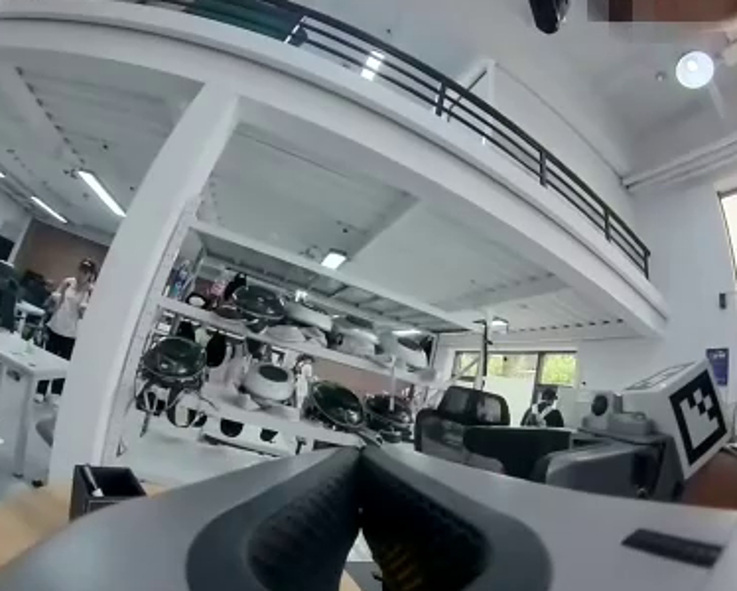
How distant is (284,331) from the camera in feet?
4.731

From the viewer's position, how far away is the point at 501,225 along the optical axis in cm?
209.1

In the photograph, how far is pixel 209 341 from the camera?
5.904 feet

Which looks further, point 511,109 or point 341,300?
point 511,109

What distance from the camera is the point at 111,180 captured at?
304.5cm

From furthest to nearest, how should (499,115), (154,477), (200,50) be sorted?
(499,115) > (200,50) > (154,477)

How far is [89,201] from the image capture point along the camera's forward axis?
3.751 meters

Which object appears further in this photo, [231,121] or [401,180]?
[401,180]

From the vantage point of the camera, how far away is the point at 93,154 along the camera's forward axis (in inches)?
99.60

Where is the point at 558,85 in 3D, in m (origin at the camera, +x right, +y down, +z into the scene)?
(2.551, -2.785, 3.123)

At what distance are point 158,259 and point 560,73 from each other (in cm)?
485.5

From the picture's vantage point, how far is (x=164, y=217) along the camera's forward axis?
120.2 centimetres

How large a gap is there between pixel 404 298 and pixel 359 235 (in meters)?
1.661

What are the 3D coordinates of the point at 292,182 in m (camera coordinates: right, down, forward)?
(-0.691, -1.046, 2.585)

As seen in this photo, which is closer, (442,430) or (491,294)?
(442,430)

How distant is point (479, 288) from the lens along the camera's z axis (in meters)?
3.935

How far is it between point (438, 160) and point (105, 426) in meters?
2.408

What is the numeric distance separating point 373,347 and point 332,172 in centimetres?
150.0

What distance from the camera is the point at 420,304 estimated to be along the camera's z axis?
5.980 ft

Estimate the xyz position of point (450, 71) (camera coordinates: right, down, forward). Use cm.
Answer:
(118.0, -316.1, 358.0)

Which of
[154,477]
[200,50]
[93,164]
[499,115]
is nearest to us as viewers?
[154,477]

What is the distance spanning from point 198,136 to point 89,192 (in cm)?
409.1

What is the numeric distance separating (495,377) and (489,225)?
15.130 feet
